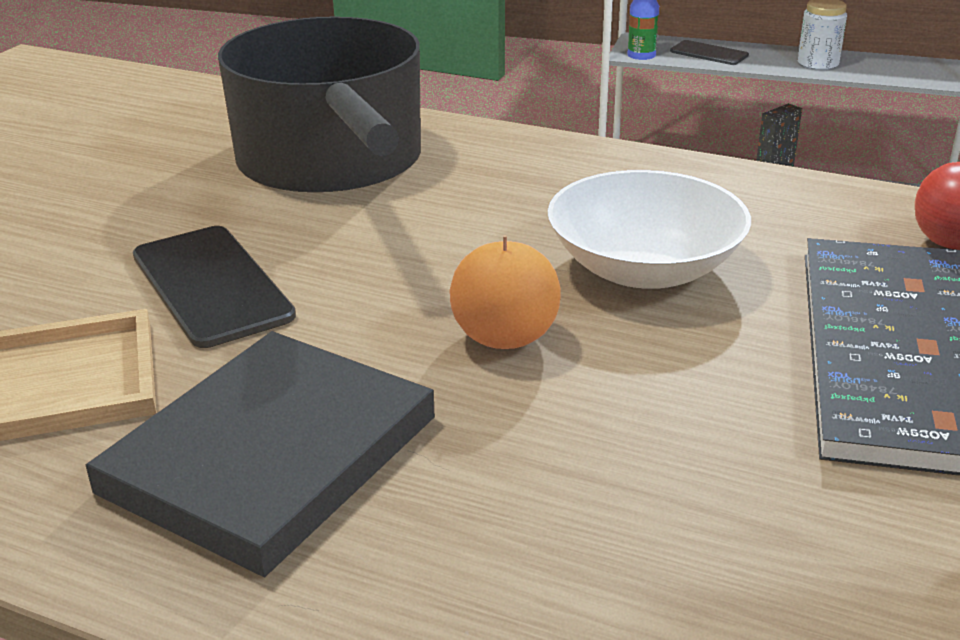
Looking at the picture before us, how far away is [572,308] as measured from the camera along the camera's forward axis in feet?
2.60

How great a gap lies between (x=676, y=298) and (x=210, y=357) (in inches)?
12.64

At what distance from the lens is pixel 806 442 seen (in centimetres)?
66.4

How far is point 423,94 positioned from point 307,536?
2.60 metres

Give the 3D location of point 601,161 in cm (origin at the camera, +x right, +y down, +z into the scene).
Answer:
(10.6, -13.8, 99.4)

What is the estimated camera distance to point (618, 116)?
268.9 centimetres

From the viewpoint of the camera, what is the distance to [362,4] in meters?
3.23

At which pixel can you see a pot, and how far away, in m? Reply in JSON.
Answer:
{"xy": [304, 117], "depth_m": 0.912}

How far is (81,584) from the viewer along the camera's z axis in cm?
57.6

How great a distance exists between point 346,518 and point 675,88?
2.67m

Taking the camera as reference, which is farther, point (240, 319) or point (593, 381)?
point (240, 319)

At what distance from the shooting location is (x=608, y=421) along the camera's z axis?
0.68 meters

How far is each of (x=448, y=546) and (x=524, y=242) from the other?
33.2 centimetres

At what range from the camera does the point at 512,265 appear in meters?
0.71

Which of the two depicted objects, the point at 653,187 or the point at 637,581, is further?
the point at 653,187

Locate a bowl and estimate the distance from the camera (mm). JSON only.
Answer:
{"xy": [648, 226], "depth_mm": 873}

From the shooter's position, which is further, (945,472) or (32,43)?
(32,43)

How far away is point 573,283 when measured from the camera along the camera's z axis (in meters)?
0.82

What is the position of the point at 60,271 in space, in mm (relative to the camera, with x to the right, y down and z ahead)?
(-310, -36, 844)
